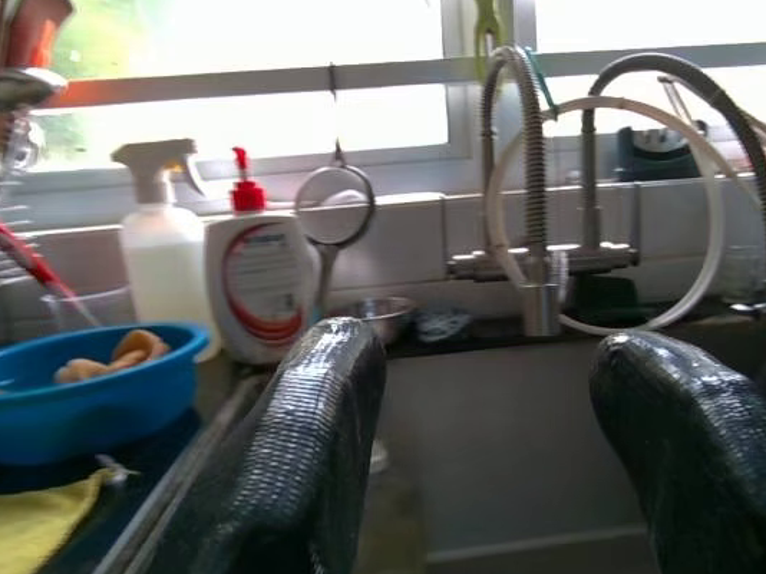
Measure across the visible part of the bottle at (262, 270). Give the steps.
Real size ≈ 16.0 cm
Endpoints: (257, 185), (269, 363)
Size in pixels = √((269 − 257)² + (363 − 185)²) = 178 px
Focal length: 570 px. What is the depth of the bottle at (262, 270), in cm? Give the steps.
Distance from the camera = focal length × real size ÷ size in pixels = 570 × 16.0 ÷ 178 = 51.2 cm
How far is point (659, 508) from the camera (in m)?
0.08
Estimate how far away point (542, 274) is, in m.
0.36
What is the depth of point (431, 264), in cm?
57.3
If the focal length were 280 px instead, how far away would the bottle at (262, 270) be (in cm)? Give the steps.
Distance from the camera = focal length × real size ÷ size in pixels = 280 × 16.0 ÷ 178 = 25.2 cm
